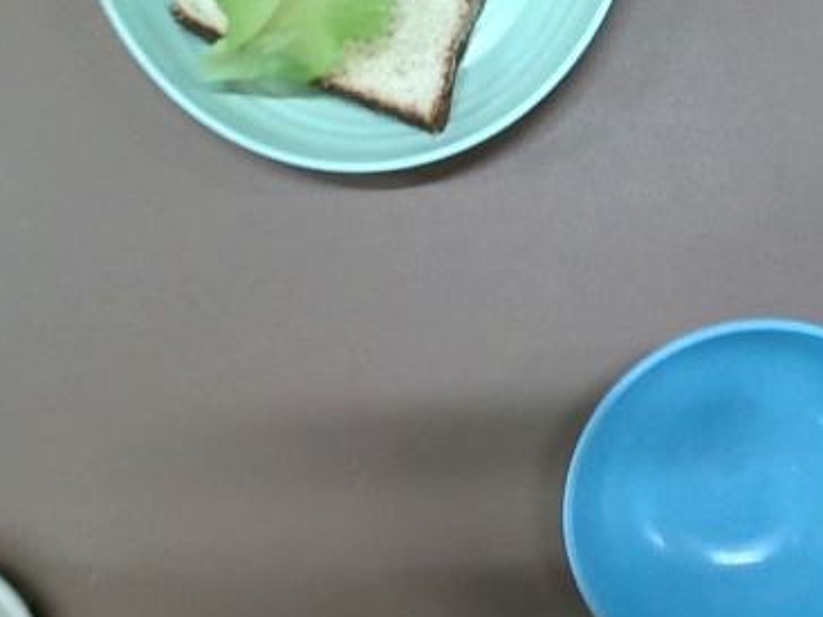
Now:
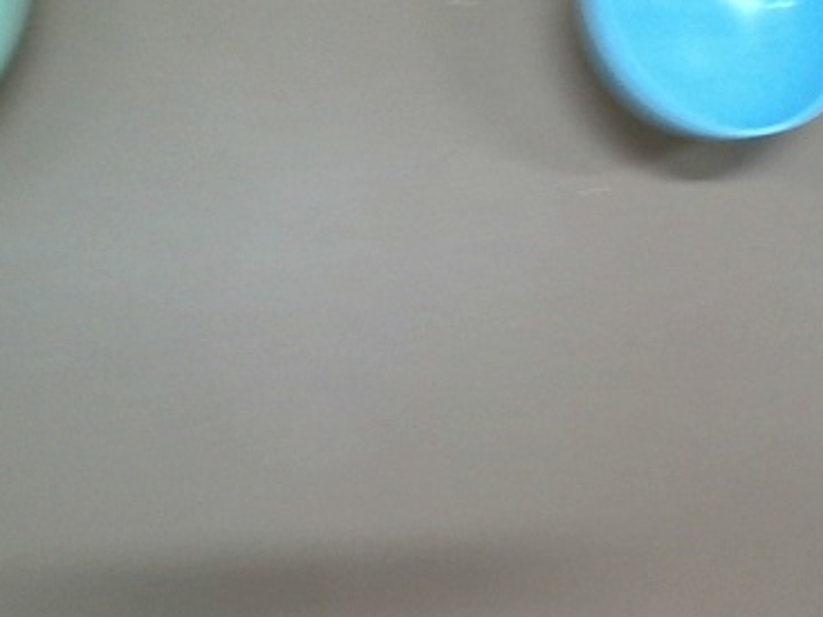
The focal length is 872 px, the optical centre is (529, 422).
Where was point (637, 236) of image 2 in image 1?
out of view
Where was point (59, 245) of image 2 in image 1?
[666, 192]
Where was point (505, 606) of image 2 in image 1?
out of view
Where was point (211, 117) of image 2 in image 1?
out of view
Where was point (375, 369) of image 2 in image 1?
out of view
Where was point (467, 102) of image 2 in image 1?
out of view
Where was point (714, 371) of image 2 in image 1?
out of view
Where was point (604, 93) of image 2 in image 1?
out of view
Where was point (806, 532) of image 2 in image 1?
out of view
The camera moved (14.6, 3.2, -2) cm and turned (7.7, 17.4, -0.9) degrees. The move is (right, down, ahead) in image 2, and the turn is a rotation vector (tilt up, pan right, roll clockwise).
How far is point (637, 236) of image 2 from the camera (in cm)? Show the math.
Match in image 1: out of view, so can't triangulate
Estimated depth ≈ 42.5 cm
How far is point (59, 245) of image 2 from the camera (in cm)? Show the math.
Match in image 1: (666, 192)
Lens distortion: small
Corrected for the turn = (666, 192) rotated by (-7.7, -17.4, 0.9) degrees = (401, 315)
Parallax in x = 401 - 59 = 342 px
Pixels from centre = 401 - 529 = -128 px
Depth = (focal length * move right - pixels from centre * move ahead) / parallax = (872 * 14.6 - (-128) * (-2)) / 342 = (12731.2 - 256) / 342 = 12475.2 / 342 = 36.5 cm
